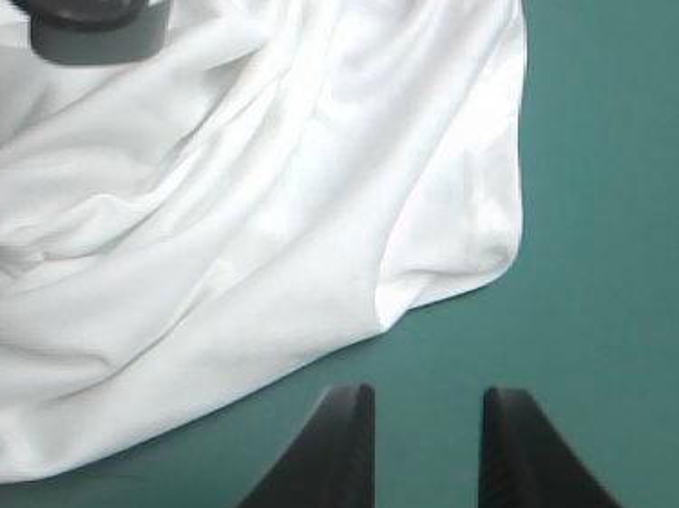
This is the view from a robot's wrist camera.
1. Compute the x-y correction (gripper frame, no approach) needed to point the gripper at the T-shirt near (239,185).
Left by 2.7 in / down by 1.4 in.
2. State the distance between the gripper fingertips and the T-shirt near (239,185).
Approx. 9.1 in.
